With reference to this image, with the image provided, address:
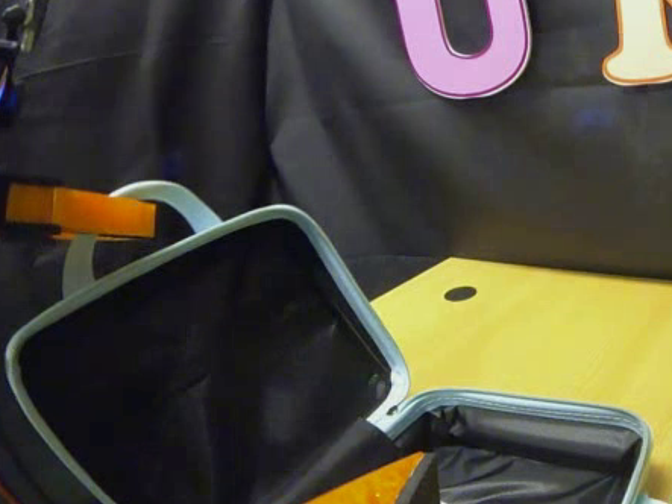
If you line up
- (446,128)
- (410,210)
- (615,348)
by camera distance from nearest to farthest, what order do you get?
(615,348)
(446,128)
(410,210)

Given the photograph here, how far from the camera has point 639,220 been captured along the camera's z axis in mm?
585

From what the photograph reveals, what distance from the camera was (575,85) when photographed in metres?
0.586

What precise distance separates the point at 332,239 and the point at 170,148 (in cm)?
40.0

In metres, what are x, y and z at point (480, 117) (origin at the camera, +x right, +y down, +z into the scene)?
(0.215, -0.242, 0.717)

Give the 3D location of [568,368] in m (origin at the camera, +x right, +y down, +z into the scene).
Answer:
(0.249, 0.151, 0.480)

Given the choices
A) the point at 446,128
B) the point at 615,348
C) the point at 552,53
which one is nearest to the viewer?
the point at 615,348

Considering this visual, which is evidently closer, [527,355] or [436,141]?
[527,355]

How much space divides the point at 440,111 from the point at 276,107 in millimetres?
392

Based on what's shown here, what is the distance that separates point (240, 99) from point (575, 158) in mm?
686

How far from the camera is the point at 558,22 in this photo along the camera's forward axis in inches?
22.47

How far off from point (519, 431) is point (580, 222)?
42.6 centimetres

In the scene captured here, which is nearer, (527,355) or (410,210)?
(527,355)

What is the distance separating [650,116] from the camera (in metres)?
0.523

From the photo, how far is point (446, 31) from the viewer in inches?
27.48

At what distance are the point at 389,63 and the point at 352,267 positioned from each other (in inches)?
17.98

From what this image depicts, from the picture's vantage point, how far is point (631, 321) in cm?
52.4

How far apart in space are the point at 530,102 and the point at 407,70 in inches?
9.50

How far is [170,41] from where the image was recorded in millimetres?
861

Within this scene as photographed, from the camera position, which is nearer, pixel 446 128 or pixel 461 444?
pixel 461 444

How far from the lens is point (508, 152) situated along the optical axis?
702mm

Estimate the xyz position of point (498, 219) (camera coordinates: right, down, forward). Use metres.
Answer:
(0.264, -0.061, 0.762)

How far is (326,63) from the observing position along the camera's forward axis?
913 mm
